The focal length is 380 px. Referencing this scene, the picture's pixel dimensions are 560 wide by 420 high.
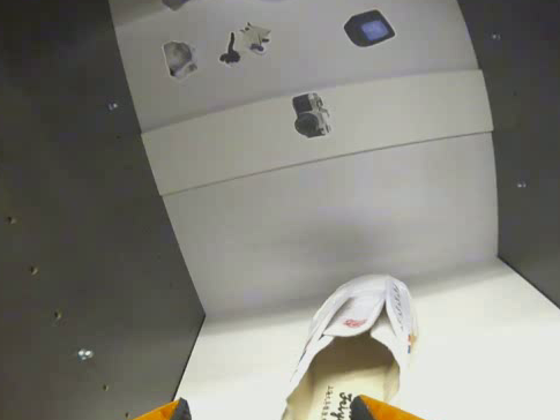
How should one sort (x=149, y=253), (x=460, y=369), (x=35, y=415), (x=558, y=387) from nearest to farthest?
1. (x=35, y=415)
2. (x=558, y=387)
3. (x=460, y=369)
4. (x=149, y=253)

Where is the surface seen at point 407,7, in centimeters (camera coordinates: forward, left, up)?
(31.4, -12.6, 23.8)

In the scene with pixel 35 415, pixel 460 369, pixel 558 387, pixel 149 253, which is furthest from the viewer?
pixel 149 253

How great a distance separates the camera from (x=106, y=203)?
0.263 metres

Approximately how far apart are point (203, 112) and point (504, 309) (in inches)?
13.93

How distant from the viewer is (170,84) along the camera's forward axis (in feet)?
1.113

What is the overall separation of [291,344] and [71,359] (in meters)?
0.209

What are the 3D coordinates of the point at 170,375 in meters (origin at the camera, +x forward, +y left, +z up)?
(0.282, 0.094, -0.159)

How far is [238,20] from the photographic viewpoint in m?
0.323

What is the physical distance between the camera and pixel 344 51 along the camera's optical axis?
33.1cm

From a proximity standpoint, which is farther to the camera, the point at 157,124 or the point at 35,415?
the point at 157,124

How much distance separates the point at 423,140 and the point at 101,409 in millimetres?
371

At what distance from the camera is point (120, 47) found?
1.068 ft

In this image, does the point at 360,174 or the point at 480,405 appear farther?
the point at 360,174

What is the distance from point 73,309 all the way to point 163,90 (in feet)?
0.820

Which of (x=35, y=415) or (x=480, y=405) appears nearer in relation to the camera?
(x=35, y=415)

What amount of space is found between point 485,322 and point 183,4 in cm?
44.6

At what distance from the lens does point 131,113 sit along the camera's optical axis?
0.334 m

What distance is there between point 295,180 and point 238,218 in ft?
0.232

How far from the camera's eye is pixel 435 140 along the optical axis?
35.2 centimetres

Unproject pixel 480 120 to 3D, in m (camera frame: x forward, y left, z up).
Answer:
(0.341, -0.205, 0.111)

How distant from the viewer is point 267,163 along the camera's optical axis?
35.9cm

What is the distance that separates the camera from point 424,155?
355mm
